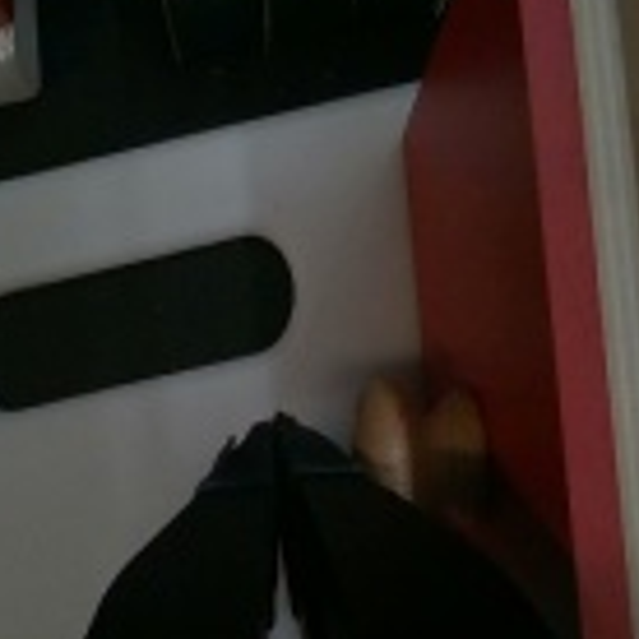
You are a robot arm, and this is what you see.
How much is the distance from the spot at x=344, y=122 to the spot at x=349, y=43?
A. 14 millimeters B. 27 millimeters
A
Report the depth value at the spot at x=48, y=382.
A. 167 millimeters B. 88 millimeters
A
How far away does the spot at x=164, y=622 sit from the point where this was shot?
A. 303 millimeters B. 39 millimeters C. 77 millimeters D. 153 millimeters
C
